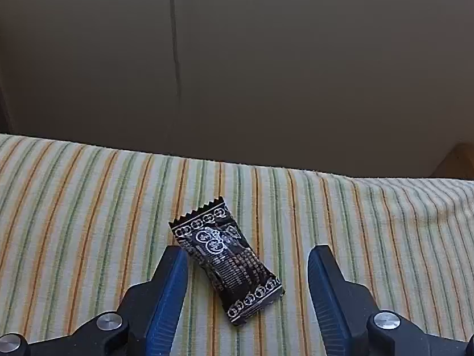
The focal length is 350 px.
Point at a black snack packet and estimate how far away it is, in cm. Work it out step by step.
Position in the image: (227, 268)
Edges: (195, 210), (261, 310)
Apparent size = √((261 − 195)² + (310 − 210)²) = 120 px
True size ≈ 5.1 cm
Distance from the camera = focal length × true size ÷ apparent size = 350 × 5.1 ÷ 120 = 14.9 cm
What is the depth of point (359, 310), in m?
0.08
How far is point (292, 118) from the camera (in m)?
0.61
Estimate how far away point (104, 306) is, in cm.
12.3
